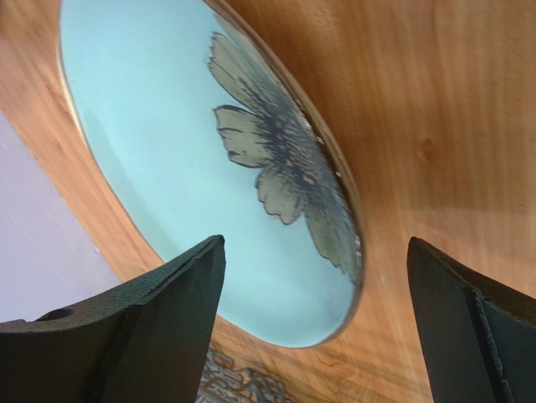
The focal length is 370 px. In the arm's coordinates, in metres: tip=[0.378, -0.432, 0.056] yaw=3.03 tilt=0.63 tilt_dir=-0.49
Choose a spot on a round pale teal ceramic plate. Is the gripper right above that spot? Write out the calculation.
Round pale teal ceramic plate: at (178, 164)
Going straight down, the gripper lands at: (327, 238)
Offset right in the image ≈ -0.099 m
Offset up in the image ≈ -0.001 m
Image right, in the arm's axes = (cos(yaw), sin(yaw)) = (cos(3.03), sin(3.03)) = (-0.994, 0.111)
Image up, in the arm's axes = (-sin(yaw), cos(yaw)) = (-0.111, -0.994)
Move = offset right × image right + offset up × image up = -0.099 × (-0.994, 0.111) + (-0.001) × (-0.111, -0.994) = (0.099, -0.010) m
Goal = tip + move = (0.378, -0.432) + (0.099, -0.010) = (0.477, -0.442) m
Length of the move = √(0.099² + (-0.010)²) = 0.100 m
Lined up (within 0.02 m)? 0.100 ≥ 0.02, so no
